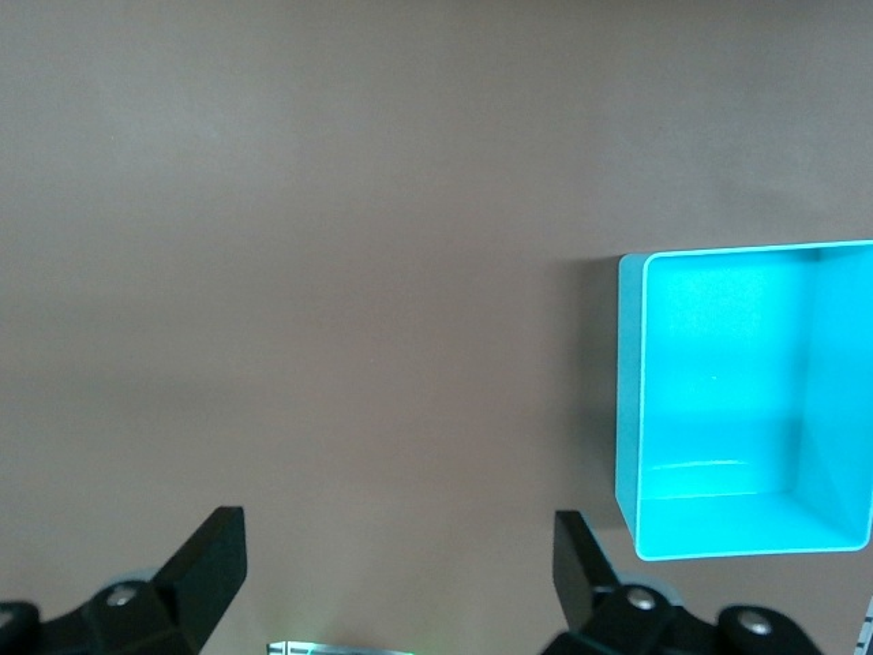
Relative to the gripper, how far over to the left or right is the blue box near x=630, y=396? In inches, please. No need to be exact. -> 9 in right
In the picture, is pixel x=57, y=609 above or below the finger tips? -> below
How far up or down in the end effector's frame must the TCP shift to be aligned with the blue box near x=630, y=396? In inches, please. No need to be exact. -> 2 in down
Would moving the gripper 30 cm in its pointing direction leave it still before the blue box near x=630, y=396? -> yes
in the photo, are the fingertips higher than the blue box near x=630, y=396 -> no
